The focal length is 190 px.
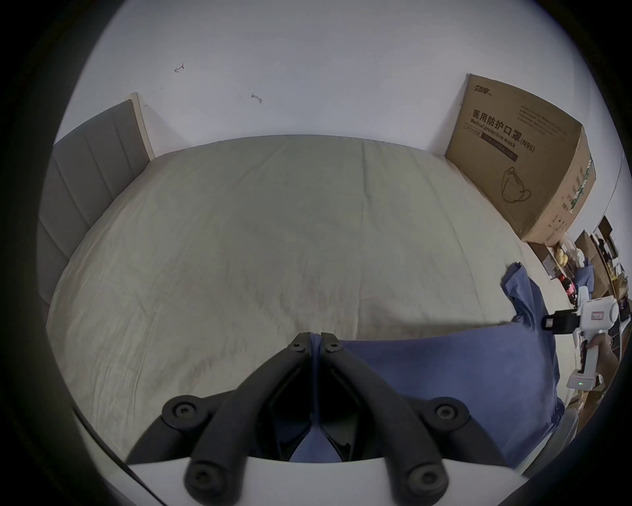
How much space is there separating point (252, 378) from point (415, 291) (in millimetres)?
254

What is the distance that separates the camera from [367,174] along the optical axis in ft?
1.518

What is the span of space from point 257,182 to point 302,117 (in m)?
0.467

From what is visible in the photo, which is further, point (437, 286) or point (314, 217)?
point (314, 217)

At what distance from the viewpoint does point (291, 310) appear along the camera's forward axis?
224 mm

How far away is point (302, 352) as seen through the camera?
8.5cm

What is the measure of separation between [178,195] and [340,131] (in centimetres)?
67.4

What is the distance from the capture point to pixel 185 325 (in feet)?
0.640

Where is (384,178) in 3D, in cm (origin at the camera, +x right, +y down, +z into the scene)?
(18.3, -20.3, 45.5)

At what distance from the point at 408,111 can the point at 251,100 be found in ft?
2.194

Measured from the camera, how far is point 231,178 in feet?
1.376

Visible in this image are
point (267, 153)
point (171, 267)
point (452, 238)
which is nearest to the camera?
point (171, 267)

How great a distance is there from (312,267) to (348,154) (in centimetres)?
44.9

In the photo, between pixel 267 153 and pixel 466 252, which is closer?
pixel 466 252

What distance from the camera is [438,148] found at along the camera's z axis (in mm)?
729

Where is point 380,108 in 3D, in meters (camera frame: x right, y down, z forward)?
(0.270, -0.618, 0.606)

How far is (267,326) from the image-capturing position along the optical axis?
209 mm

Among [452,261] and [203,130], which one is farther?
[203,130]

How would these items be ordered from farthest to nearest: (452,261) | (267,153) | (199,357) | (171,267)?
(267,153) → (452,261) → (171,267) → (199,357)

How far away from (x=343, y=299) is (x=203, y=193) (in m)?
0.392

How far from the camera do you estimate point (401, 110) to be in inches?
23.74

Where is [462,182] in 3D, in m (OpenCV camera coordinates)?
(0.573, -0.281, 0.548)

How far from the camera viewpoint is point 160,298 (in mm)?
212
